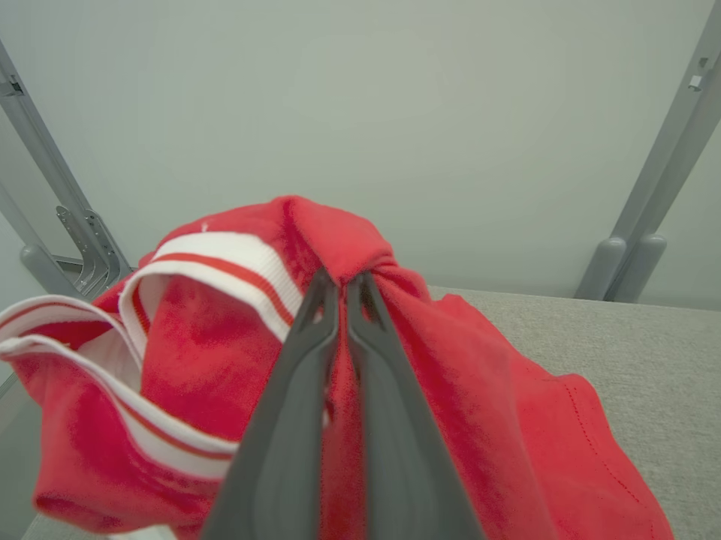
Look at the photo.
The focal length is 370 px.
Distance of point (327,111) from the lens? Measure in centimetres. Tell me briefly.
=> The distance between the lens and point (327,111) is 52.7 cm.
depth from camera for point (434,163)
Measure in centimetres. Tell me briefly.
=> The distance between the lens and point (434,163) is 55.3 cm.
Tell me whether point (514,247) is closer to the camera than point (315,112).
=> No
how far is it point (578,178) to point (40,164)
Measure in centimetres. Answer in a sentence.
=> The actual distance between point (578,178) and point (40,164) is close to 90.9 cm.
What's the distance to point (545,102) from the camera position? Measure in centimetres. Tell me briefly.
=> The camera depth at point (545,102) is 47.9 cm.
